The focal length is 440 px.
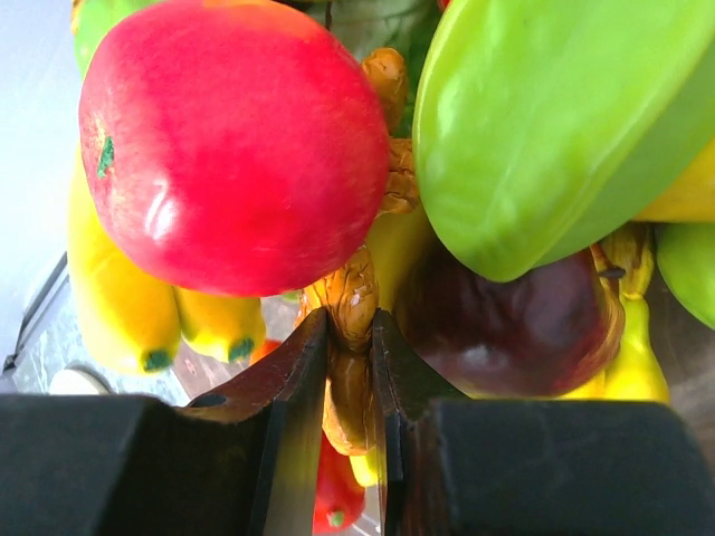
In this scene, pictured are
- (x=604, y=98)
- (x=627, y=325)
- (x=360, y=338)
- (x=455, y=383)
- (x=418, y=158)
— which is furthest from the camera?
(x=627, y=325)

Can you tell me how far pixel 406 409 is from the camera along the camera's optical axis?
0.07 m

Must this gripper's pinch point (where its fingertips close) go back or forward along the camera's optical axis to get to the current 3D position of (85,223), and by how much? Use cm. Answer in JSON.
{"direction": "forward", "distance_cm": 4.2}

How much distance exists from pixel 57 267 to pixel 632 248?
0.69 meters

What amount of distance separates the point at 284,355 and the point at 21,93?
1.212 ft

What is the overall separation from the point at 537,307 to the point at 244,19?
11.5cm

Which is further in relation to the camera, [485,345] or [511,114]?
[485,345]

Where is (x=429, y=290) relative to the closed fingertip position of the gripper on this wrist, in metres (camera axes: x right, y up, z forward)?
(0.028, 0.009, 0.009)

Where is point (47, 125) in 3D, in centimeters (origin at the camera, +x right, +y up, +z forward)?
(-27.4, 12.1, 37.3)

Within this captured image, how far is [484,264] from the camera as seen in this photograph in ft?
0.35

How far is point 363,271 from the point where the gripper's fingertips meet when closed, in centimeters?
2.2

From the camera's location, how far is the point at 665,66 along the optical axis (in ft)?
0.23

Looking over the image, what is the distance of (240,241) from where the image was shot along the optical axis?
0.10m

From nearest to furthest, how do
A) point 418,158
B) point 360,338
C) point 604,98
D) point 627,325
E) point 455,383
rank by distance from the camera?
1. point 604,98
2. point 418,158
3. point 360,338
4. point 455,383
5. point 627,325

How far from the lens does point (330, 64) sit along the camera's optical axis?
3.95 inches

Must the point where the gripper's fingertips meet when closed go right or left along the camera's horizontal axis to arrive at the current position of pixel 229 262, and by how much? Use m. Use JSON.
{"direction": "left", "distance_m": 0.026}

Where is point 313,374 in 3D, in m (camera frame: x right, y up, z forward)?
(-0.012, -0.025, 0.102)

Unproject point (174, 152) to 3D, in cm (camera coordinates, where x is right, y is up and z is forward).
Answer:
(-4.0, 2.3, 9.0)

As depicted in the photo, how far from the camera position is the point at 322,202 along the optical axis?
0.10 metres

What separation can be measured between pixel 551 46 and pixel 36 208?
1.832ft

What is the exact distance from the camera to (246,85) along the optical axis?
0.09 metres

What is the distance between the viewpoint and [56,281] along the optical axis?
60.8 centimetres

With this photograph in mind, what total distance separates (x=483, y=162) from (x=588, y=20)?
0.101ft

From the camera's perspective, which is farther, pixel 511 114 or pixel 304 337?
pixel 304 337

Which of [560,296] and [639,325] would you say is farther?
[639,325]

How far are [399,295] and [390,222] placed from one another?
3.2 centimetres

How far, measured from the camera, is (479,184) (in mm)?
96
